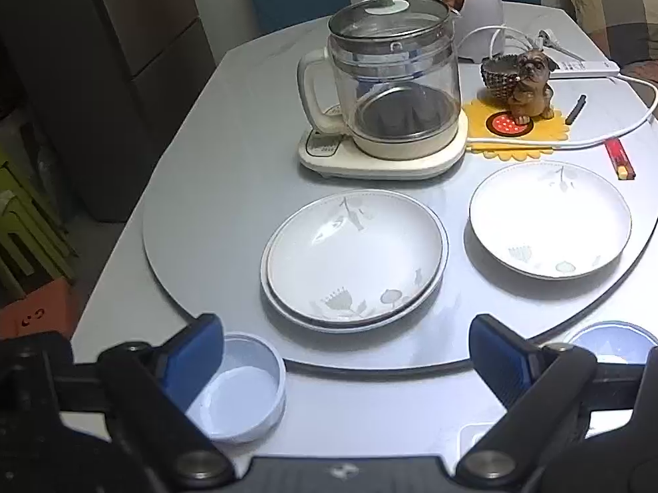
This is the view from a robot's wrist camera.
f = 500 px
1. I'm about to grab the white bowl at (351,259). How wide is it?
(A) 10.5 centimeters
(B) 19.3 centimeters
(B)
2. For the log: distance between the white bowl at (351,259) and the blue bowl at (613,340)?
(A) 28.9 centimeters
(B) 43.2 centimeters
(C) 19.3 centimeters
(A)
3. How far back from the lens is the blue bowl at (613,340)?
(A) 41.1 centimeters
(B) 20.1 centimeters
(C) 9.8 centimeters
(A)
